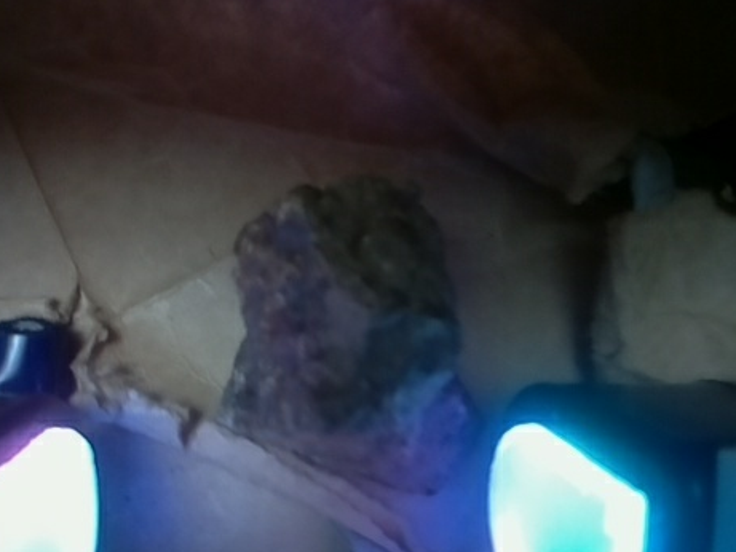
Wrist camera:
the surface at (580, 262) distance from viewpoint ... 0.08 m
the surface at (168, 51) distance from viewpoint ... 0.08 m
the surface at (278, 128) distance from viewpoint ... 0.09 m
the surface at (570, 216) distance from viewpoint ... 0.08 m
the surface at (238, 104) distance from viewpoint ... 0.08 m
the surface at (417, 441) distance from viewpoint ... 0.07 m
